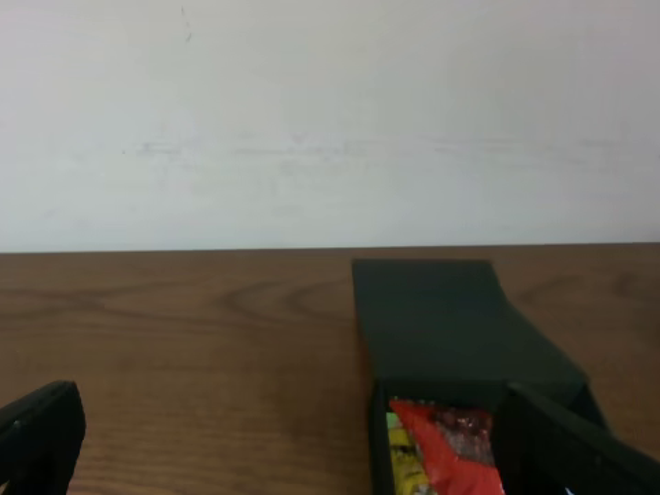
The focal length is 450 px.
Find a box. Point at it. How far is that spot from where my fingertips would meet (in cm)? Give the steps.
Where the fingertips would meet: pixel (278, 406), depth: about 9.5 cm
Box: pixel (453, 343), depth: about 49.6 cm
Forward = object depth - fingertip depth = 49.6 - 9.5 = 40.1 cm
Right of the fingertips: about 19.0 cm
Down from the fingertips: about 7.2 cm
Distance = sqrt(forward^2 + right^2 + down^2) = sqrt(40.1^2 + 19.0^2 + 7.2^2) = 45.0 cm
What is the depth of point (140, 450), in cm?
45.6
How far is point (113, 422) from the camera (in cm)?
47.7
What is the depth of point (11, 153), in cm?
61.8
